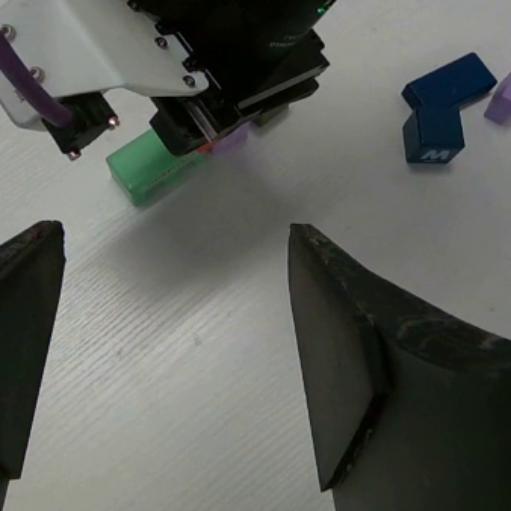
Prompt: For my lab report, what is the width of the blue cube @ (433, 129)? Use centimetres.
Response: 3.7

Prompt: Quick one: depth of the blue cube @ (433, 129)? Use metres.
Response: 0.389

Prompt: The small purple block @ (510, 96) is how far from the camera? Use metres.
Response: 0.397

